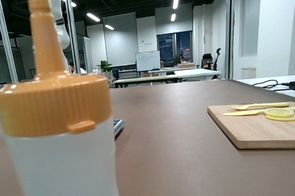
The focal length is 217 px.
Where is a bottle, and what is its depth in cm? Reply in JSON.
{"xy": [69, 173], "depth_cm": 8.6}
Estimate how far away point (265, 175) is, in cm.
29.0
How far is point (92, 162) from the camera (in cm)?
8.9
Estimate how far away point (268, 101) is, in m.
0.736
